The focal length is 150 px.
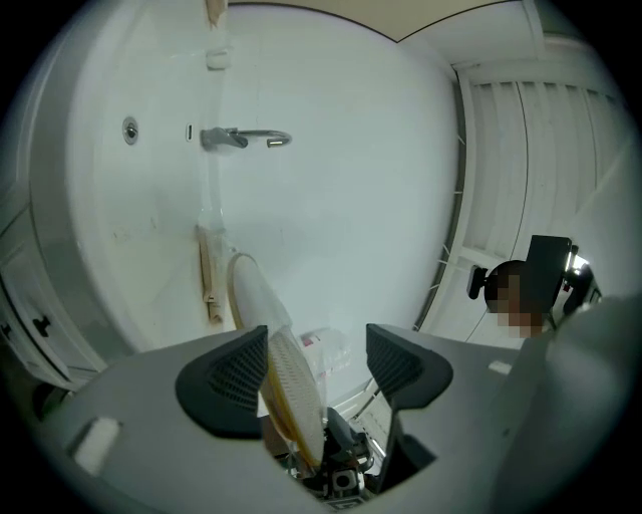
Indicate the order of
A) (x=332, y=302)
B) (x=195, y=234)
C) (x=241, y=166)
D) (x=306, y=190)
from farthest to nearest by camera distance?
(x=332, y=302) > (x=306, y=190) > (x=241, y=166) > (x=195, y=234)

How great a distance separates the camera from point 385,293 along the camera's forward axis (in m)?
1.094

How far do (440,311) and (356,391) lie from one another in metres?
1.736

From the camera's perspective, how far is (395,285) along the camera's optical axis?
112.6 cm

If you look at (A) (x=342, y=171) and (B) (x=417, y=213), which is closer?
(A) (x=342, y=171)

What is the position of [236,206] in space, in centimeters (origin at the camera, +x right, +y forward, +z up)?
(-28.9, 46.9, 16.8)

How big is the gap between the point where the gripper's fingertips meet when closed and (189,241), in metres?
0.396

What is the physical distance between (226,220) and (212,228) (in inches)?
2.33

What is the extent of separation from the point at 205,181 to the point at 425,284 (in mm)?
1935

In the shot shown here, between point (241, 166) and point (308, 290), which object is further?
point (308, 290)

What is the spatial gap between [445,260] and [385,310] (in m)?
0.922

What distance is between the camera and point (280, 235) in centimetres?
58.1

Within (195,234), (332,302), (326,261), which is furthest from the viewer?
(332,302)

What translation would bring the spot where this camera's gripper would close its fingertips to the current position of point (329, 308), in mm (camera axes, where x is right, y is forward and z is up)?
(46, 746, -261)

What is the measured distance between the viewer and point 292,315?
2.461ft

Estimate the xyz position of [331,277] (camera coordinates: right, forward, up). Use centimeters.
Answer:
(5.8, 78.0, -11.7)

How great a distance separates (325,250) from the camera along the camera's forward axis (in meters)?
0.704

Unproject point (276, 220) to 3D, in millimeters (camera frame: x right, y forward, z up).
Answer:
(-167, 554, 132)

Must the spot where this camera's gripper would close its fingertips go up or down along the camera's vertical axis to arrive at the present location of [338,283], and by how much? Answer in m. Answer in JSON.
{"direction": "down", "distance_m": 0.103}

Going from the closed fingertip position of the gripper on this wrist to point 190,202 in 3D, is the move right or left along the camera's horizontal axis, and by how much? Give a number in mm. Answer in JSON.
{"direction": "left", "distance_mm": 348}

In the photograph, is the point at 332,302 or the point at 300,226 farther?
the point at 332,302

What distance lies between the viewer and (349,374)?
4.709 ft

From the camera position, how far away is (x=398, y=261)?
102.7 cm

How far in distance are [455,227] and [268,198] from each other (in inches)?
69.52

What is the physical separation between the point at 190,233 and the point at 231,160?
27.7 centimetres

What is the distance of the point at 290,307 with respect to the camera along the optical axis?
72.6cm

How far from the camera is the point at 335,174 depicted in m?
0.593
